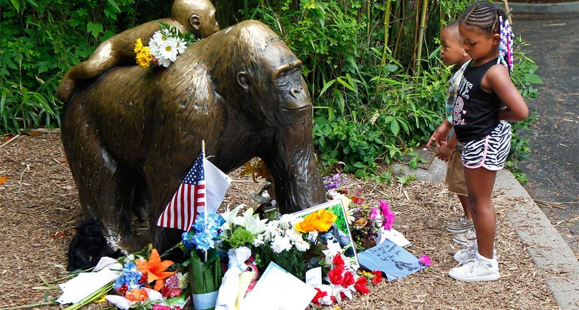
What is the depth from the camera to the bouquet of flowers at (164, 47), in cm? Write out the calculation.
Edge pixels: (144, 68), (188, 32)
Real size across the line of sight ~ 23.9 cm
Size in the image = sqrt((188 - 144)**2 + (68 - 32)**2) = 57 px
Focal length ~ 630 px
Depth = focal length * real size / size in the image = 630 * 23.9 / 57 = 264.2 cm
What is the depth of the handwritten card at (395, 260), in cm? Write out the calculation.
Edge pixels: (357, 254), (425, 267)
Real size across the line of sight ~ 34.5 cm
Size in the image = sqrt((425 - 357)**2 + (267 - 254)**2) = 69 px
Depth = focal length * real size / size in the image = 630 * 34.5 / 69 = 315.0 cm
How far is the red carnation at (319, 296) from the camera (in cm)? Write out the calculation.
Edge pixels: (320, 289), (313, 303)
Real size across the line of sight ~ 7.0 cm
Size in the image = sqrt((320 - 313)**2 + (303 - 289)**2) = 16 px
Depth = focal length * real size / size in the image = 630 * 7.0 / 16 = 275.6 cm
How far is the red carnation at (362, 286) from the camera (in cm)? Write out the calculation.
Edge pixels: (362, 276), (362, 294)
Real size across the line of sight ~ 8.5 cm
Size in the image = 294 - 276 = 18 px
Depth = focal length * real size / size in the image = 630 * 8.5 / 18 = 297.5 cm
